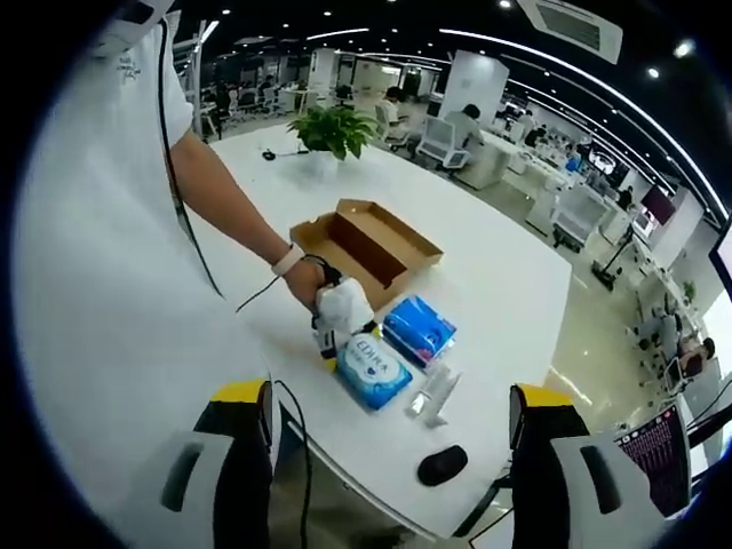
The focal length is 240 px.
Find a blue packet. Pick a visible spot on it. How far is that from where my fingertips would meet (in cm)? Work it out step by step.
Where the fingertips would meet: pixel (402, 376), depth ≈ 12.8 cm
Blue packet: pixel (415, 331), depth ≈ 49.7 cm
Forward = object depth - fingertip depth = 49.7 - 12.8 = 36.9 cm
Right of the fingertips ≈ 6.0 cm
Down from the fingertips ≈ 5.6 cm
Straight-line distance = √(forward² + right² + down²) = √(36.9² + 6.0² + 5.6²) = 37.8 cm
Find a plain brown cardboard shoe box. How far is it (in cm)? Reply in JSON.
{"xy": [361, 239], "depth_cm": 64.6}
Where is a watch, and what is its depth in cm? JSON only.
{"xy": [295, 254], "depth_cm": 37.6}
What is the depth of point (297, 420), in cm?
38.3
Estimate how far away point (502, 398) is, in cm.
47.9
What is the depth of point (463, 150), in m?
2.64
